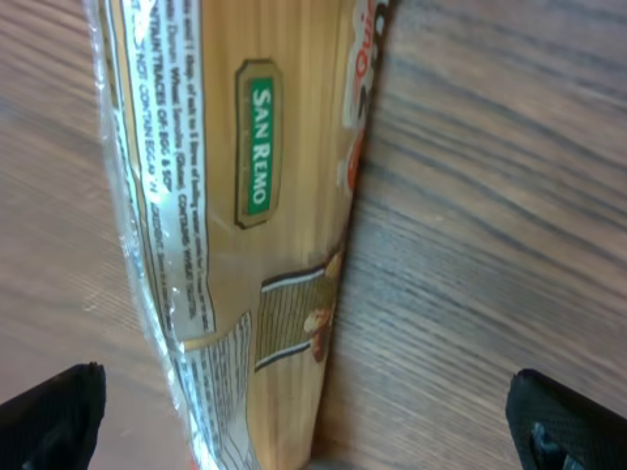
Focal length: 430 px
Need depth of the spot at pixel <443, 200> from the camera. Use millimetres. Digits only. 132
Looking at this photo, what's the depth of the spot at pixel <18, 411>? Use millimetres. Digits only. 69
In this picture, how far from the camera is the spot at pixel <547, 41>? Use millimetres. Digits only. 106
Is the spot at pixel <609, 247> or is the spot at pixel <178, 183> the farther one from the camera? spot at pixel <609, 247>
How far apart are the spot at pixel <18, 411> and the spot at pixel <547, 41> in real space, point to point? Use millimetres. Digits only. 138
I want the one farther from the camera, the spot at pixel <22, 80> or the spot at pixel <613, 124>. spot at pixel <22, 80>
Measure the straight-line distance from the spot at pixel <178, 183> to the spot at pixel <22, 80>. Use millimetres. Digits only. 112
